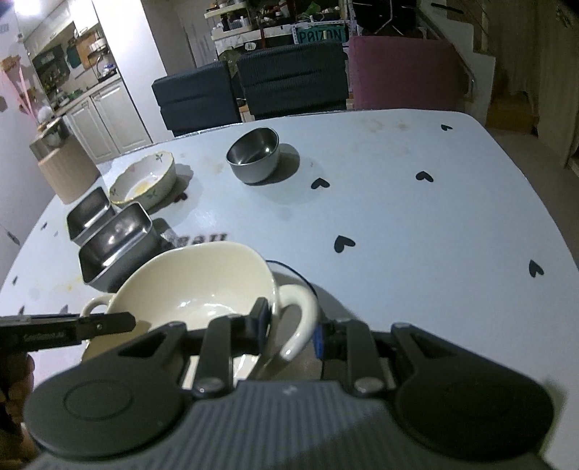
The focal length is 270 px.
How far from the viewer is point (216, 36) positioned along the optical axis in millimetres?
1467

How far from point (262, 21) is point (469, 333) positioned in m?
2.05

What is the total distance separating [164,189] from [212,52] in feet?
7.08

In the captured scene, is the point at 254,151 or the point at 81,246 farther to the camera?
the point at 254,151

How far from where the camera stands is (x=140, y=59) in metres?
1.48

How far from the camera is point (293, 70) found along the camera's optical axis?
0.79m

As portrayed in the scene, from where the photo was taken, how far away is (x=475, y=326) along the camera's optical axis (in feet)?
0.70

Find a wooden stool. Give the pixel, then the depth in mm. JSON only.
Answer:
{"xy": [68, 169], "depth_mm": 484}

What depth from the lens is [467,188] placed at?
32.1 cm

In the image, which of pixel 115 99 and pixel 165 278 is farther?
pixel 115 99

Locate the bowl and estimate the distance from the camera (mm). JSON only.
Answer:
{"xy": [195, 285], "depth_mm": 201}

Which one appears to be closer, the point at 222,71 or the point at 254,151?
the point at 254,151

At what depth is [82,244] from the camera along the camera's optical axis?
1.197 ft

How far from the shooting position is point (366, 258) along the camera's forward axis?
287 mm

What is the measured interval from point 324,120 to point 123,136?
8.013ft

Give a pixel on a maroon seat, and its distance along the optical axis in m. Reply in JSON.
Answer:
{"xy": [402, 72], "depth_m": 1.327}

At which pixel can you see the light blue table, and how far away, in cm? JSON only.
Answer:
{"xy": [398, 216], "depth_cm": 31.4}

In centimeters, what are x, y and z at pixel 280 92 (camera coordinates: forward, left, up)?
(85.0, 3.0, 54.3)

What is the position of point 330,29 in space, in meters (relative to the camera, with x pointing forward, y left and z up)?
(1.331, -0.265, 1.418)

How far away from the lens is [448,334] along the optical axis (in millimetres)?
216

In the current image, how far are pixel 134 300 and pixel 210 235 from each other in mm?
175
